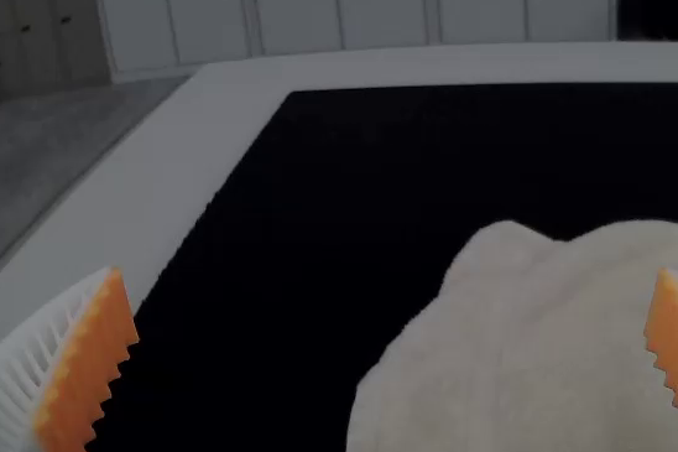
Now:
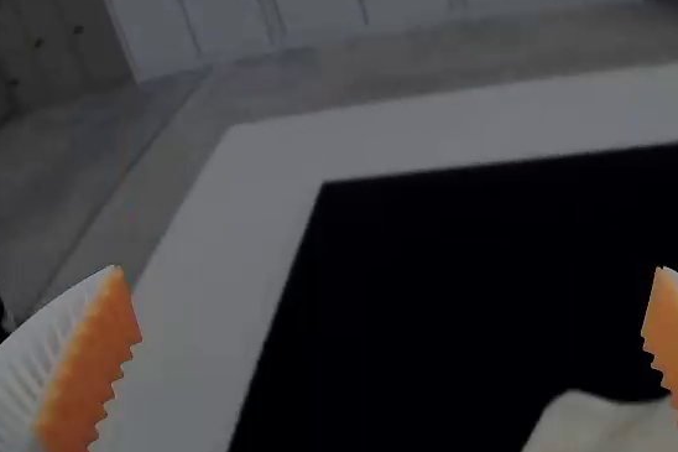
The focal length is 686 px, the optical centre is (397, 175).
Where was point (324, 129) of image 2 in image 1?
[297, 56]
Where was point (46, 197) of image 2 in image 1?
[14, 168]
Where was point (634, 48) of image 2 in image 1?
hidden
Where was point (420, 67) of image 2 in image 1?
hidden
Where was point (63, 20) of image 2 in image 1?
[53, 9]
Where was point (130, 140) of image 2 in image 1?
[102, 127]
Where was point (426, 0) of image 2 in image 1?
[403, 29]
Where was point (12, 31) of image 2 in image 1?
[3, 13]
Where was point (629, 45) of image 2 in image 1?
hidden
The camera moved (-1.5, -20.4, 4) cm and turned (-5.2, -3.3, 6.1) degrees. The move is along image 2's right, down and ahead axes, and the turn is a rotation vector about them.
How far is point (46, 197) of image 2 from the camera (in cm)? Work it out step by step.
Same point in image 1: (14, 168)
Lens distortion: too large to triangulate
Estimated depth ≈ 279.6 cm
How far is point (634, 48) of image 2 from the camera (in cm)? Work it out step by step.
Same point in image 1: hidden, so can't triangulate
Estimated depth ≈ 278.3 cm
